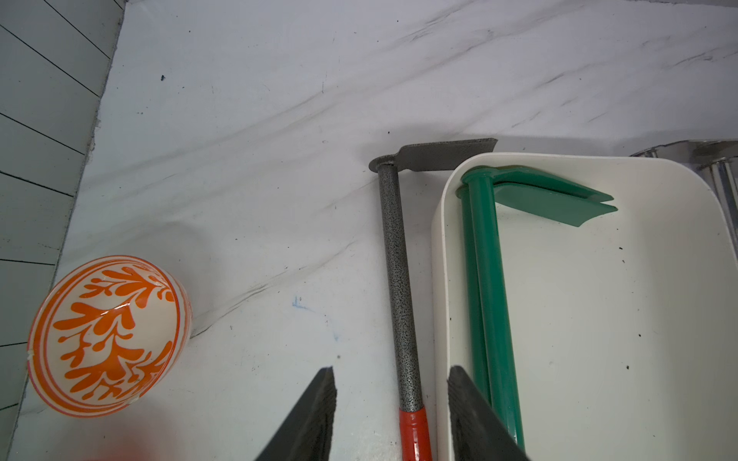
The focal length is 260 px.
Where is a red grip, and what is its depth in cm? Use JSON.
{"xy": [413, 421], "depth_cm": 23.3}
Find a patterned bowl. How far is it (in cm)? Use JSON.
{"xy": [108, 337], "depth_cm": 23.4}
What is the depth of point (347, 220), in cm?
28.9
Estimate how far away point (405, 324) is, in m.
0.248
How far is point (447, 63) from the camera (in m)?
0.337
